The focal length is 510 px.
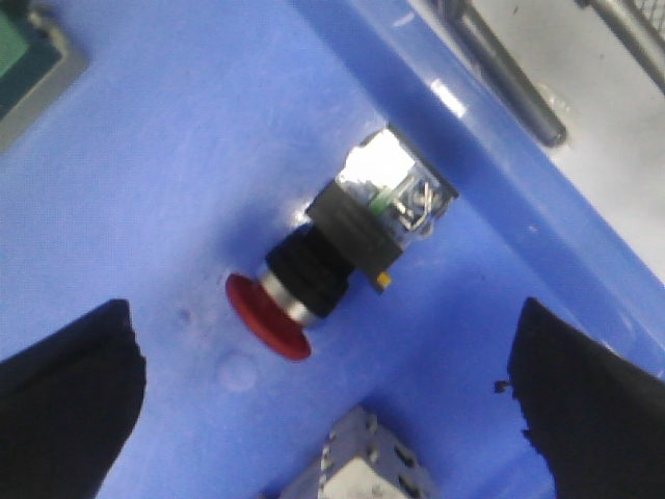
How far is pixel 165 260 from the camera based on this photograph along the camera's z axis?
0.197m

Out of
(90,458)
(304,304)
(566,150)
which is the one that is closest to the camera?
(90,458)

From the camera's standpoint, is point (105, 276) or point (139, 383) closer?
point (139, 383)

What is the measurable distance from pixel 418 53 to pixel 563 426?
11.3 cm

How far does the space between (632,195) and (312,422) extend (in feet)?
0.475

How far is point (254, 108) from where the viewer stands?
189 millimetres

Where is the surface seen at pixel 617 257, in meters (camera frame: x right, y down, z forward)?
(0.087, 0.009, 0.157)

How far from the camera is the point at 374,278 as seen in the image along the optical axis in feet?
0.535

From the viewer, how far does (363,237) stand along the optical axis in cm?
16.1

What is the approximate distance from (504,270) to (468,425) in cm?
6.0

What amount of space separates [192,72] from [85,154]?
0.052 metres

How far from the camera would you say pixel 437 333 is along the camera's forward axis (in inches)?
7.54

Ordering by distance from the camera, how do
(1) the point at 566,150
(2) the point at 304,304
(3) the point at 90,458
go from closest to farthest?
(3) the point at 90,458
(2) the point at 304,304
(1) the point at 566,150

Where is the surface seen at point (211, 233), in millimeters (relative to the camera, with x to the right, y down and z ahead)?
(-47, 3, 195)

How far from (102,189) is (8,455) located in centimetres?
14.8

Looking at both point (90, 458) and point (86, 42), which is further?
point (86, 42)

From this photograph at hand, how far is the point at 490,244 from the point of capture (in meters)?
0.187

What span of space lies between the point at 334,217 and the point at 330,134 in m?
0.041

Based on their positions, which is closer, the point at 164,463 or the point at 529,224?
the point at 529,224

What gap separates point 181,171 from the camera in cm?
19.3

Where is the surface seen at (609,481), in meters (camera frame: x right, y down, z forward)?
(0.039, 0.036, 0.072)

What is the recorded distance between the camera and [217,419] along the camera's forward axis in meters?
0.199

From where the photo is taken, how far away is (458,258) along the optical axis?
0.189 meters
